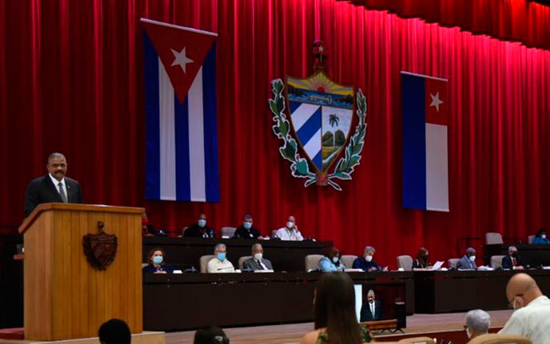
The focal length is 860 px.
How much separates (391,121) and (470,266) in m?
3.69

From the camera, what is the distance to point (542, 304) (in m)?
4.38

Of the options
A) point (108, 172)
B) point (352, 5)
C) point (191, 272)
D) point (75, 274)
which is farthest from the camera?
point (352, 5)

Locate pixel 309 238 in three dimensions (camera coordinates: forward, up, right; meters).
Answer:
(14.89, -1.14, 0.59)

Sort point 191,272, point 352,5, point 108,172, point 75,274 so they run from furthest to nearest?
point 352,5 > point 108,172 > point 191,272 > point 75,274

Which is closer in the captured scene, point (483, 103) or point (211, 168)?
point (211, 168)

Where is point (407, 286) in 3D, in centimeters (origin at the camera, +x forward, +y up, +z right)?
(1277, -170, 196)

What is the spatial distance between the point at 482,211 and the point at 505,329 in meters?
14.4

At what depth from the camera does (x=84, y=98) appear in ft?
40.7

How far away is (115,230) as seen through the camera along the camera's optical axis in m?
5.47

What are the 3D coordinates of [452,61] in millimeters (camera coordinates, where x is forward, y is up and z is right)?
(18141, 2333, 3720)

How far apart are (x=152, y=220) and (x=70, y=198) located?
7.13 metres

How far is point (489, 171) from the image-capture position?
733 inches

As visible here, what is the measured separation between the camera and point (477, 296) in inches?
544

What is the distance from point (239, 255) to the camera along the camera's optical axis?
39.1ft

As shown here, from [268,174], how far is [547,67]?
8.74m

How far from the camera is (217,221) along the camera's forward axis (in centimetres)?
1402

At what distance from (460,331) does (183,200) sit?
5268mm

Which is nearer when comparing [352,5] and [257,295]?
[257,295]

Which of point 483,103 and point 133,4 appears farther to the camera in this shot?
point 483,103

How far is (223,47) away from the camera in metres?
14.3

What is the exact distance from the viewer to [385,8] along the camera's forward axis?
583 inches

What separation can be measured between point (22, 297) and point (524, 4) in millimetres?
12165
